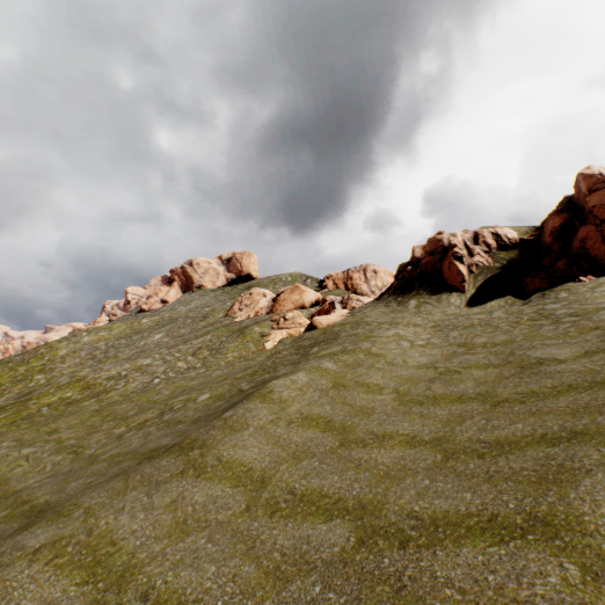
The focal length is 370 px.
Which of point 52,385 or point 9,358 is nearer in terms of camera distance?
point 52,385

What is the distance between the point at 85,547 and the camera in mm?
7594

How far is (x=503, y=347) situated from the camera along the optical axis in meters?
15.6

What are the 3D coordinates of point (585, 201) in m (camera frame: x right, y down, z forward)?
(19.06, -6.75, 24.01)

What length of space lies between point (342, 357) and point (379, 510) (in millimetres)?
11405

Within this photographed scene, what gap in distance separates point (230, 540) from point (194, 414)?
1317 centimetres

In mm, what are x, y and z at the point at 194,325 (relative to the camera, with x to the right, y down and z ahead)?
(-21448, 4667, 75217)

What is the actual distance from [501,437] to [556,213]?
24981mm

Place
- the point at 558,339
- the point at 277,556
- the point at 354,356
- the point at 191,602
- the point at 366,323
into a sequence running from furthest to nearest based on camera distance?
1. the point at 366,323
2. the point at 354,356
3. the point at 558,339
4. the point at 277,556
5. the point at 191,602

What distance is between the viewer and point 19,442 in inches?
910

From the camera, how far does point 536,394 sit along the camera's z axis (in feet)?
32.4

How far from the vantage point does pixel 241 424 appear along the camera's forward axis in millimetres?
12167

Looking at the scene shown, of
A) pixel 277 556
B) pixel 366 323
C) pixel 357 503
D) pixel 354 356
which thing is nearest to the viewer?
pixel 277 556

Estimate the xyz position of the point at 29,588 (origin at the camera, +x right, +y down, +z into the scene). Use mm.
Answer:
(-4756, 5014, 6740)

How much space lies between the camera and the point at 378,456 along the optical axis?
8862mm

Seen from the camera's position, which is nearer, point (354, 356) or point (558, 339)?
point (558, 339)

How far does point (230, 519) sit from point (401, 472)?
11.9 ft

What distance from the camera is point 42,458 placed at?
19.9m

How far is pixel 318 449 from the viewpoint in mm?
10062

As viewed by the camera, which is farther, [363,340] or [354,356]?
[363,340]

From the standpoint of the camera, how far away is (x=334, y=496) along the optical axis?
7.51 metres

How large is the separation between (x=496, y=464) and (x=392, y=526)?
2.56m

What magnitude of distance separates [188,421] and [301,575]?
13753 mm
